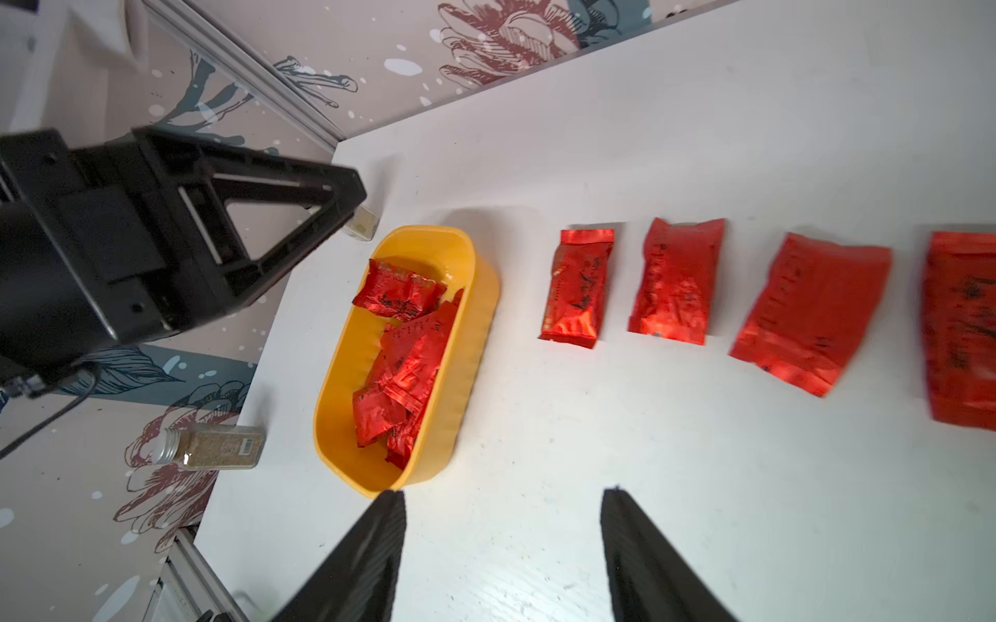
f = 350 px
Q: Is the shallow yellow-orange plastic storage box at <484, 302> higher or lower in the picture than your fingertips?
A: higher
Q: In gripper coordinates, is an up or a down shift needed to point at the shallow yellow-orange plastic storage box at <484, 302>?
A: down
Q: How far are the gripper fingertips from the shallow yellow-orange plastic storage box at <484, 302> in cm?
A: 25.4 cm
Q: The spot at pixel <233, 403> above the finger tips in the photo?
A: yes
